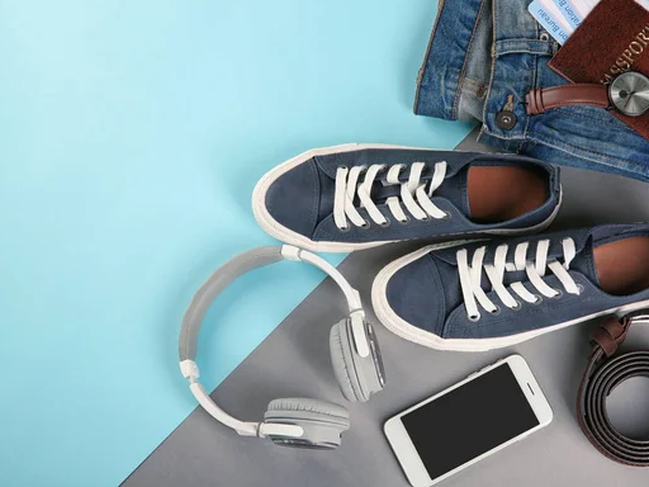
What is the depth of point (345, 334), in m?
0.712
